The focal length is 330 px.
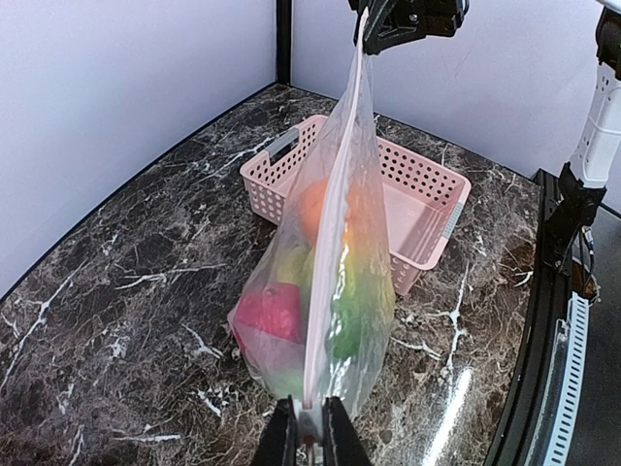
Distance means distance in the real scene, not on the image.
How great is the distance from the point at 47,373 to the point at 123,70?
498 mm

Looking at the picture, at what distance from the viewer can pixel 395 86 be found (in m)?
0.73

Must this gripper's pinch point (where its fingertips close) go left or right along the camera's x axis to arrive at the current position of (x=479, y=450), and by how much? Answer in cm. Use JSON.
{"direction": "right", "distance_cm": 20.7}

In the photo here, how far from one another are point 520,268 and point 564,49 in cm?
45.4

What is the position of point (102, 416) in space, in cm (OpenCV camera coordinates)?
(-24.3, 22.0, 31.2)

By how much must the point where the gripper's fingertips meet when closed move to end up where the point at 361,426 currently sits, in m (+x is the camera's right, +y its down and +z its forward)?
(0.064, 0.160, 0.233)

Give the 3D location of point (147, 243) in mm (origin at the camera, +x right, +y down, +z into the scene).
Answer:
(-242, 13, 481)

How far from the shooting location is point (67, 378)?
33.5 cm

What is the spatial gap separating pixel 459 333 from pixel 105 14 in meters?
0.72

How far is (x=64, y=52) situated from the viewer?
36.5 centimetres

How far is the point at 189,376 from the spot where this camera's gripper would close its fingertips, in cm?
32.0

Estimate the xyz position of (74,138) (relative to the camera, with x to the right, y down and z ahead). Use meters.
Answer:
(-0.383, -0.162, 0.453)

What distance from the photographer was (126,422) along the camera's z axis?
312 mm

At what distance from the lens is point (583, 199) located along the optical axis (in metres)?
0.39

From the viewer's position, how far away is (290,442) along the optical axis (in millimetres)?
70

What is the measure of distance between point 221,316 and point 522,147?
2.367 feet

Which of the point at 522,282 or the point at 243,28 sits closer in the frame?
the point at 522,282

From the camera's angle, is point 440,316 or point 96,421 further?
point 440,316

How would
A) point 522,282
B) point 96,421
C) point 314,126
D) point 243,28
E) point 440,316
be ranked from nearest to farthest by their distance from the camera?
point 96,421, point 440,316, point 522,282, point 314,126, point 243,28

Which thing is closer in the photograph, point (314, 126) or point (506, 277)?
point (506, 277)

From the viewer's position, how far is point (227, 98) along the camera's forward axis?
74.8 cm

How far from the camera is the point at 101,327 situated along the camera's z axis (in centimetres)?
38.6

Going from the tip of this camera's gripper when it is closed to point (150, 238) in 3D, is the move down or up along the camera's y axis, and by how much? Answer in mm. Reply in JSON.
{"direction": "up", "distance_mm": 48}

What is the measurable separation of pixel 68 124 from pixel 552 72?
0.91 metres

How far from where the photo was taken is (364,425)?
327 mm

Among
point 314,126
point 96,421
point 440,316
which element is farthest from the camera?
point 314,126

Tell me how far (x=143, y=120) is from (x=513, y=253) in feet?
2.34
